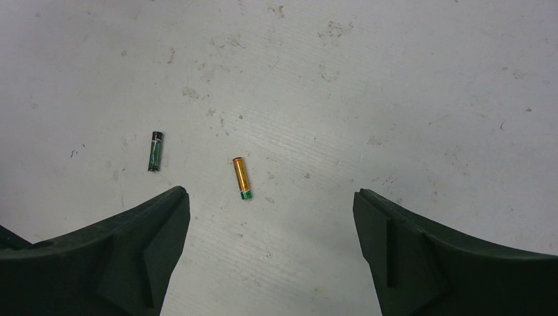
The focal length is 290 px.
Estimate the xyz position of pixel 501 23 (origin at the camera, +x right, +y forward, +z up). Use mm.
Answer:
(227, 284, 135)

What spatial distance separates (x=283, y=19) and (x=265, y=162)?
0.16 meters

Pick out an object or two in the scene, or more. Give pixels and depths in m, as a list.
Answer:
- blackish battery (154, 150): 0.305 m
- copper-gold battery (241, 178): 0.288 m

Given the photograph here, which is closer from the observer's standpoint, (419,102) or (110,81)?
(419,102)

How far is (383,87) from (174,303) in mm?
304

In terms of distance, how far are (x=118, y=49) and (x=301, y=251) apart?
12.26 inches

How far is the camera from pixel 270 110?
30.2cm

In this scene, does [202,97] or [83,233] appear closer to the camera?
[83,233]

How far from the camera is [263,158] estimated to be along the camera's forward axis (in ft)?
0.97

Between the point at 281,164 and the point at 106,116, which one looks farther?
the point at 106,116

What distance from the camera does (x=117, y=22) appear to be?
343 mm

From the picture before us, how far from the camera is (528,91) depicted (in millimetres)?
272

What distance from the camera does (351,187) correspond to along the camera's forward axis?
0.919 ft

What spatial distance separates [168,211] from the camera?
0.12 meters

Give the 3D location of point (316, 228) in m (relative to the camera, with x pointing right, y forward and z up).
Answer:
(0.039, 0.279, -0.069)

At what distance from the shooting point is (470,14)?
290 mm

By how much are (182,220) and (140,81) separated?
248 mm

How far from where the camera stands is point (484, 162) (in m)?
0.27
